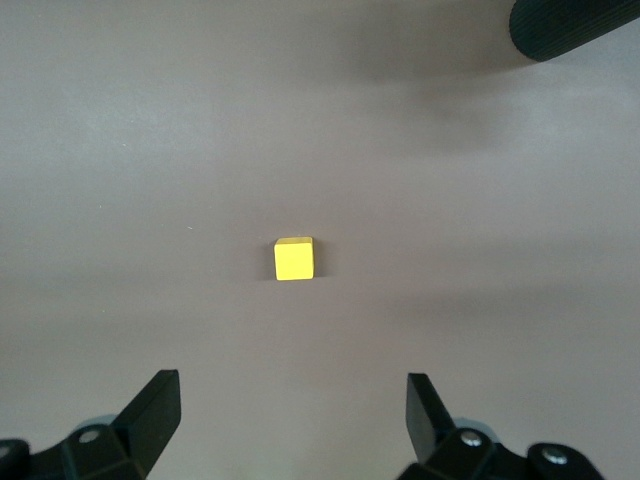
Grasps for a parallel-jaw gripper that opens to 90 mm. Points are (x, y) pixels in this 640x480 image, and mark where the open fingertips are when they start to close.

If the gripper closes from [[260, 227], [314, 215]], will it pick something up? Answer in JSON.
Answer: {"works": false, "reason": "misses"}

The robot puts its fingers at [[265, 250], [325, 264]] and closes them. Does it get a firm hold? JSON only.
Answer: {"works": true}

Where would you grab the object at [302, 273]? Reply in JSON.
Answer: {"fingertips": [[271, 258], [321, 254]]}

